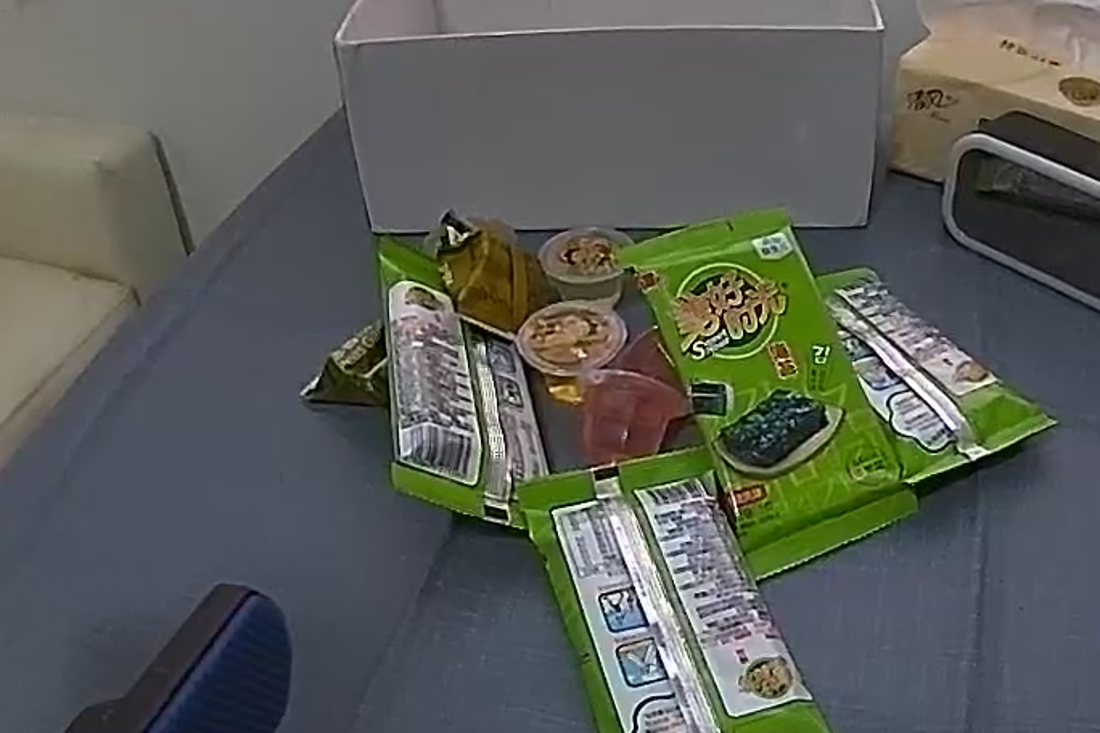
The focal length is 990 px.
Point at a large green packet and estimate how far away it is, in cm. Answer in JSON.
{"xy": [713, 732], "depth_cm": 30.0}
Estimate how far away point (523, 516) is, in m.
0.371
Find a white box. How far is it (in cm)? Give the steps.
Location: (650, 71)
Edge pixels: (340, 76), (887, 68)
Size in the image = sqrt((887 - 340)^2 + (76 - 68)^2) = 547 px
Real size: about 28.6 cm
Depth = focal length * real size / size in the image = 990 * 28.6 / 547 = 51.8 cm
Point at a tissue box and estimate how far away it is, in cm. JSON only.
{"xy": [954, 79], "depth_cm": 54.0}
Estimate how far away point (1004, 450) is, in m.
0.414
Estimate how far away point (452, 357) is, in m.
0.404
